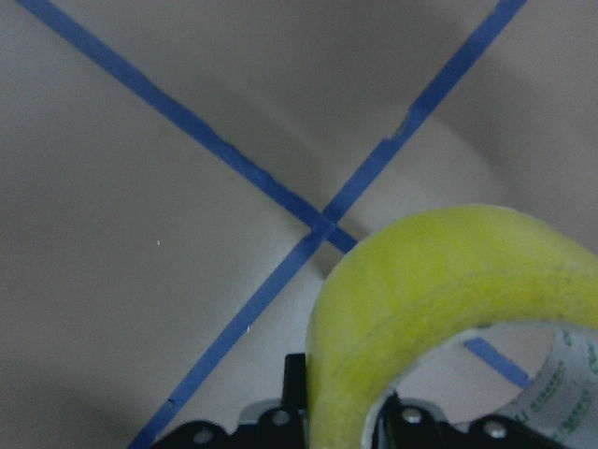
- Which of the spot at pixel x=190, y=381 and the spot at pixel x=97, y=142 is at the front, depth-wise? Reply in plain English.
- From the camera's viewpoint, the closer of the spot at pixel x=190, y=381 and the spot at pixel x=97, y=142 is the spot at pixel x=97, y=142.
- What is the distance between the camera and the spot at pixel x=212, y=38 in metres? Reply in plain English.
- In camera coordinates, the spot at pixel x=212, y=38 has a depth of 0.197 m.
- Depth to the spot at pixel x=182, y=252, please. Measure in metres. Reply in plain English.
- In camera coordinates, the spot at pixel x=182, y=252 has a depth of 0.226 m.
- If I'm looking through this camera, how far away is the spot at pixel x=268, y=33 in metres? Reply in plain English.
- The depth at the spot at pixel x=268, y=33 is 0.197 m.
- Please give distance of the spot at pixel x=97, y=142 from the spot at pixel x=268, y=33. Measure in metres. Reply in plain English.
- The distance separating the spot at pixel x=97, y=142 and the spot at pixel x=268, y=33 is roughly 0.097 m.
